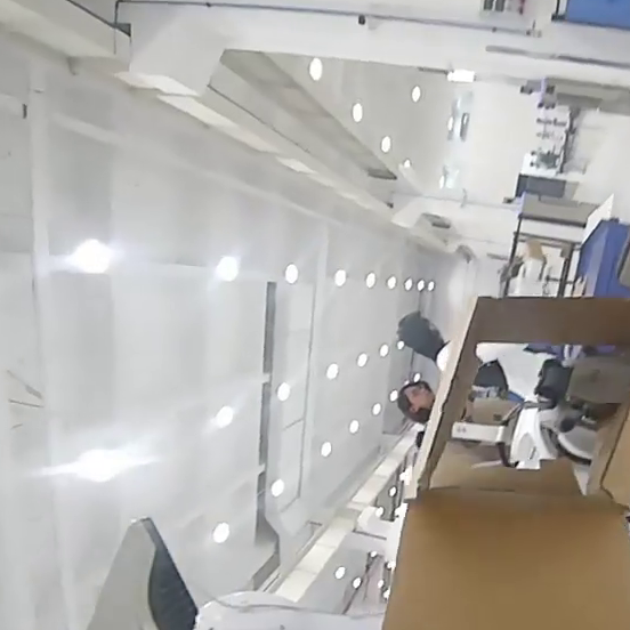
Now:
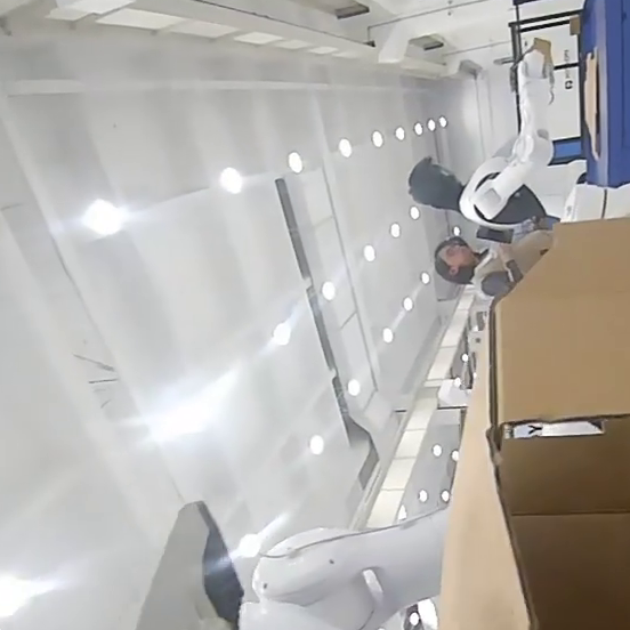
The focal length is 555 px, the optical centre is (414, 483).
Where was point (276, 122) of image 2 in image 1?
[286, 236]
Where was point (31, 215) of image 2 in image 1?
[26, 229]
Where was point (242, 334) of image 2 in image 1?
[189, 405]
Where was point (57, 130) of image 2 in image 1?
[83, 168]
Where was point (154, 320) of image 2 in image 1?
[108, 363]
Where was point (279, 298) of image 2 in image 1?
[233, 383]
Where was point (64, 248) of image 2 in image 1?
[41, 270]
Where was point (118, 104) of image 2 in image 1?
[148, 169]
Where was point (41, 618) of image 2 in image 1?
out of view
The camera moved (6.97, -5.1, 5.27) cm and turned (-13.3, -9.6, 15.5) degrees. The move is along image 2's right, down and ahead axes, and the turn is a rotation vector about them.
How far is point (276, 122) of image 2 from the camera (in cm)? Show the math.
Same point in image 1: (286, 236)
Lens distortion: too large to triangulate
Depth ≈ 536.6 cm
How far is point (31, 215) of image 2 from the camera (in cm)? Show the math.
Same point in image 1: (26, 229)
Lens distortion: too large to triangulate
Depth ≈ 362.7 cm
